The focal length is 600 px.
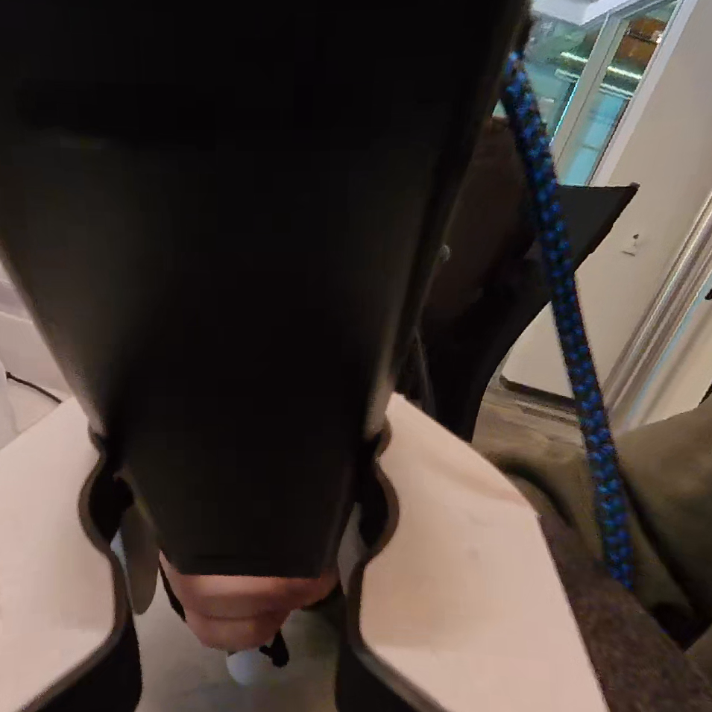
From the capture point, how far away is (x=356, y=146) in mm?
56

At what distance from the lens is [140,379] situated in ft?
0.27

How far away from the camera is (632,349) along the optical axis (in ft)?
13.31

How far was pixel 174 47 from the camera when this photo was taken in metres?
0.05

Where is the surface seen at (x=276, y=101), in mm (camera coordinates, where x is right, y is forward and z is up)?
(-7, 52, 20)

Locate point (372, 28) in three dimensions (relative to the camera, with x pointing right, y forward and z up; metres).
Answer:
(0.000, 0.049, 0.023)

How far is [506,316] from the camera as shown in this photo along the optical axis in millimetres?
1161

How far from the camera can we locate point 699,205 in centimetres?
412.9

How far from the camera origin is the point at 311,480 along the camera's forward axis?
10.9 cm

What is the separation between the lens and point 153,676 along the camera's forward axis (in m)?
0.24

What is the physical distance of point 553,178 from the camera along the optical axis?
5.09 inches
